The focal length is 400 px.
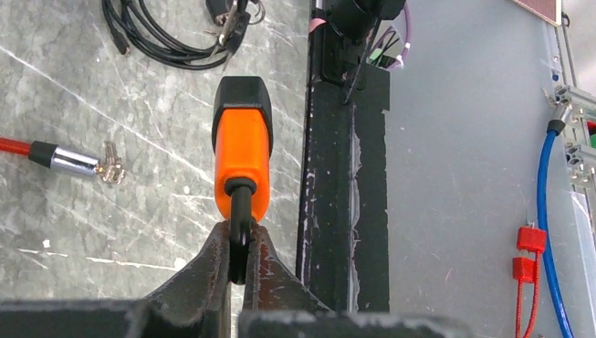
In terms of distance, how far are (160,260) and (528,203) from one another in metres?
0.57

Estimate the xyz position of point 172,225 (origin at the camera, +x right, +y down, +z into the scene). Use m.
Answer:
(-0.131, 0.058, 0.397)

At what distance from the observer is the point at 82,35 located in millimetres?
416

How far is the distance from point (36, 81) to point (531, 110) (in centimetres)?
76.2

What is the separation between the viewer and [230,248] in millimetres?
113

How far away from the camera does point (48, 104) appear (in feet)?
1.24

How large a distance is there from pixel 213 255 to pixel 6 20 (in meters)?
0.43

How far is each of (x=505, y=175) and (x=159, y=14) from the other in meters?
0.56

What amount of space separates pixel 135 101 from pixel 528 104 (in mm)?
662

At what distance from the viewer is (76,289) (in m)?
0.34

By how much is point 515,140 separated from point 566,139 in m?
0.14

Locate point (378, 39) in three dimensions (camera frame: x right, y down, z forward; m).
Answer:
(0.117, -0.192, 0.607)

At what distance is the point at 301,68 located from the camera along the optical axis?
53.6cm

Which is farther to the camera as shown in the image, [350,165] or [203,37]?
[350,165]

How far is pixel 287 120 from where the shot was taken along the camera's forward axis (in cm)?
50.1

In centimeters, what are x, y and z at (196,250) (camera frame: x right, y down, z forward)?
(-10.6, 8.5, 40.1)

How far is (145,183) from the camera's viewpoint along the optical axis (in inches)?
15.66

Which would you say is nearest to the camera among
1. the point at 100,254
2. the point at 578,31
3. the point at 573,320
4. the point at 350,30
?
the point at 100,254

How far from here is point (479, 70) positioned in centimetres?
70.2

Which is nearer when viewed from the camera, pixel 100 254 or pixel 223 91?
pixel 223 91

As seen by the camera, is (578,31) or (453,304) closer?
(453,304)

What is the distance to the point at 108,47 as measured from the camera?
1.393 feet

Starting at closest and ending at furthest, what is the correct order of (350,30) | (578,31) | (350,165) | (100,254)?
(100,254) < (350,165) < (350,30) < (578,31)
